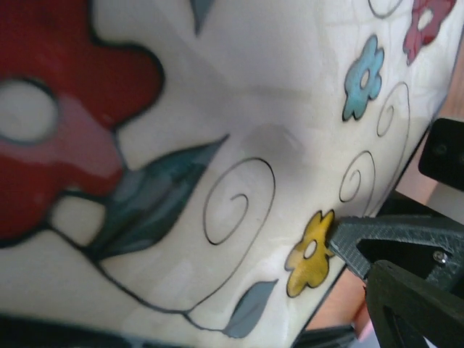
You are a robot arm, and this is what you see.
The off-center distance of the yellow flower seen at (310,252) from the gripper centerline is 4 cm right.
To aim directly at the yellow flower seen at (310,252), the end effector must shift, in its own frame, down.
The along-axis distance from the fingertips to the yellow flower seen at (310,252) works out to 5 cm.
